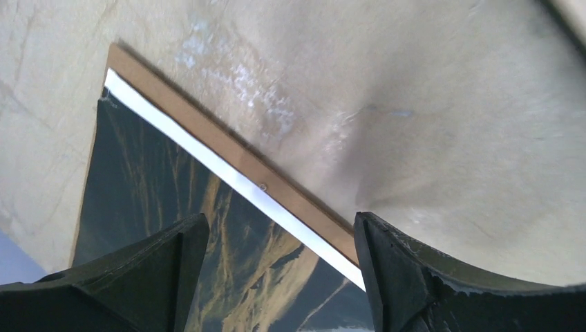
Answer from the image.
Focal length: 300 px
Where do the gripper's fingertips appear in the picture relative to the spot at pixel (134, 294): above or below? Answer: above
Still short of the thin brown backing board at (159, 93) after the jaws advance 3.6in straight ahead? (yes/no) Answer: no
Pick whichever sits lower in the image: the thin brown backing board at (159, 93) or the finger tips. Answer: the finger tips
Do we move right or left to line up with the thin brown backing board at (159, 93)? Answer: left
